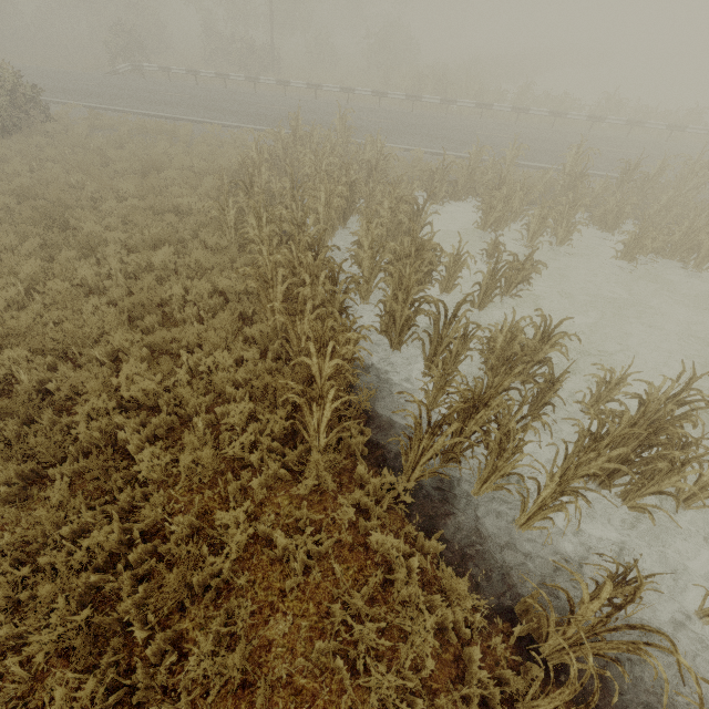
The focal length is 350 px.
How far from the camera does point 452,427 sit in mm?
4039

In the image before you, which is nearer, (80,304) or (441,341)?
(441,341)

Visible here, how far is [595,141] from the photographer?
706 inches

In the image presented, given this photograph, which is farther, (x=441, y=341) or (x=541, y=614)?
(x=441, y=341)

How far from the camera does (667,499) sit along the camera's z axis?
218 inches

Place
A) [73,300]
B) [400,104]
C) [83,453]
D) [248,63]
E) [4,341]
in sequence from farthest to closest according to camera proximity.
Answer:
[248,63] → [400,104] → [73,300] → [4,341] → [83,453]

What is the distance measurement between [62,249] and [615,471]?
11.6 metres

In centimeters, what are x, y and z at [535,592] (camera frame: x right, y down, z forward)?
(201, 264, 394)

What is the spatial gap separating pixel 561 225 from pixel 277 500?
11.4m

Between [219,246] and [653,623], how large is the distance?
10.1 meters

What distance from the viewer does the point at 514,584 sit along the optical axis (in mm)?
4336

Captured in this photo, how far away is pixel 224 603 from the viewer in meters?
3.98

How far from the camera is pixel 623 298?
9883mm

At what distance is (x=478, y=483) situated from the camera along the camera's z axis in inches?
199

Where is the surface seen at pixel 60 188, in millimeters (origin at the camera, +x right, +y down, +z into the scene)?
(-8277, -4661, 9977)

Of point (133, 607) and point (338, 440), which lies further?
point (338, 440)

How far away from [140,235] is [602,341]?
11.6m

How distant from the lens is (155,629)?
12.4 feet

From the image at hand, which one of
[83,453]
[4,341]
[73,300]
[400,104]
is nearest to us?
[83,453]

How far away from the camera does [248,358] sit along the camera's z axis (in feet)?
20.8

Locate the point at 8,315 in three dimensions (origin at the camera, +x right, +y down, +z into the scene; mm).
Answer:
(-6100, -693, 6246)

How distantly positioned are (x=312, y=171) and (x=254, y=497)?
908cm
